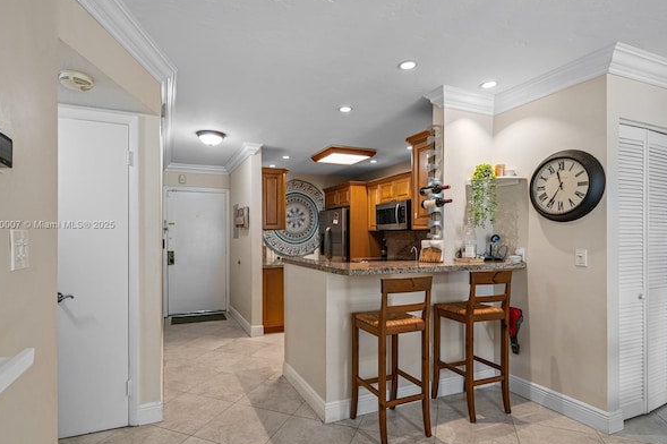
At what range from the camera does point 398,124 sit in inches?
155

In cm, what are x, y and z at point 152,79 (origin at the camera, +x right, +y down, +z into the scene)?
(-118, -92, 249)

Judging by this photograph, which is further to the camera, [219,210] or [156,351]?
[219,210]

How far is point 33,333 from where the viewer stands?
1289 millimetres

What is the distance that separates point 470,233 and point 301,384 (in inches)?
70.8

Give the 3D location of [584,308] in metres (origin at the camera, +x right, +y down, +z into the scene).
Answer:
(1.68, 0.58, 2.55)

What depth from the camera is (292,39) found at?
224cm

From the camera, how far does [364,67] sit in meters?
2.62

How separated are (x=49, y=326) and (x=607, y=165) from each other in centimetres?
307

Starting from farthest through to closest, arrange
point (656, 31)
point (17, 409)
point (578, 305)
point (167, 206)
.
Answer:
point (167, 206), point (578, 305), point (656, 31), point (17, 409)

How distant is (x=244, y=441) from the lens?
2317 millimetres

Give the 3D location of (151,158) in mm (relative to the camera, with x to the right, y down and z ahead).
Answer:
(-1219, -427, 2555)

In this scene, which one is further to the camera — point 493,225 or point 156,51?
point 493,225

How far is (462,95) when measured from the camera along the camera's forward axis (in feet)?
10.0

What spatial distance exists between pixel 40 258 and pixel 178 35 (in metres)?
1.47

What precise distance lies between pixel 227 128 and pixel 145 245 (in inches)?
74.1

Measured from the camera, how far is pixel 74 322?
2.34 metres

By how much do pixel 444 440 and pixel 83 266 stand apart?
2458mm

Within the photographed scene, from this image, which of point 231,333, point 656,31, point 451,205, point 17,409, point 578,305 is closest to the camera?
point 17,409

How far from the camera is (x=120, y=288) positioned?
8.05ft

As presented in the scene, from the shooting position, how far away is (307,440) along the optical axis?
2.32 metres

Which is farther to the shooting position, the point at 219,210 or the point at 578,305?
the point at 219,210

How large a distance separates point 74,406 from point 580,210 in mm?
3455
